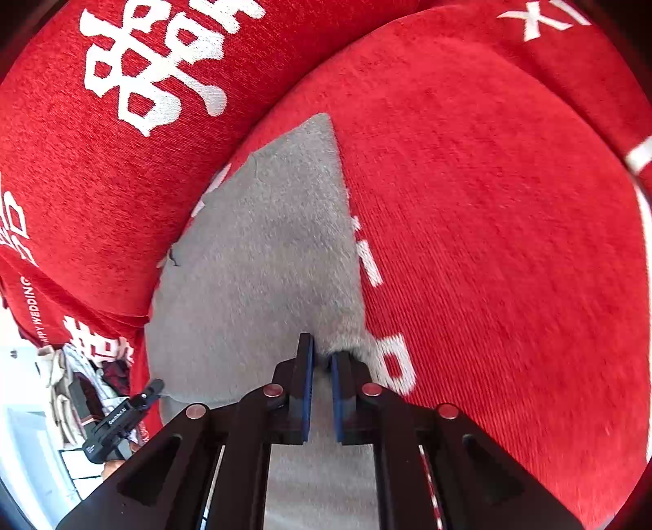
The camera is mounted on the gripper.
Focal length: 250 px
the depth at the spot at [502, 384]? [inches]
~3.1in
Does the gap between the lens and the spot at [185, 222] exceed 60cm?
no
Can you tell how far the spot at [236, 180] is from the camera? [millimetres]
~220mm
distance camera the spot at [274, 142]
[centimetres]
~18.5cm
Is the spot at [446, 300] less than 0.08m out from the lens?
no
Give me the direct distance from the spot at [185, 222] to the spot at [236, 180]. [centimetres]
~15.6cm
